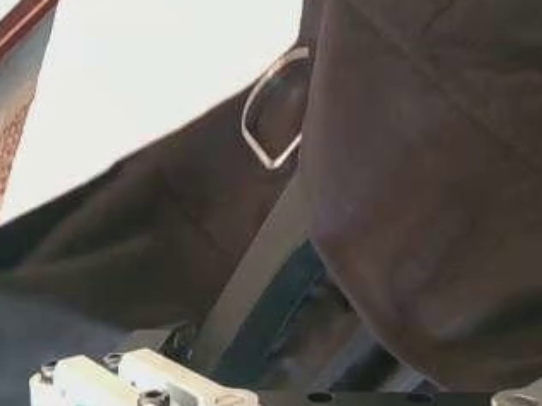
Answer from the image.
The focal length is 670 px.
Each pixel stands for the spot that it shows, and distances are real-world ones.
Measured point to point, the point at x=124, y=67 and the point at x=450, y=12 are 0.328 m apart.
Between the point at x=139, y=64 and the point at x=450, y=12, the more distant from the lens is the point at x=139, y=64.
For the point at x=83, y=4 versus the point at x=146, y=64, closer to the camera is the point at x=146, y=64.
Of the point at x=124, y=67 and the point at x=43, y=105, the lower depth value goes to the point at x=124, y=67.
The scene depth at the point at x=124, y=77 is 0.498 m.
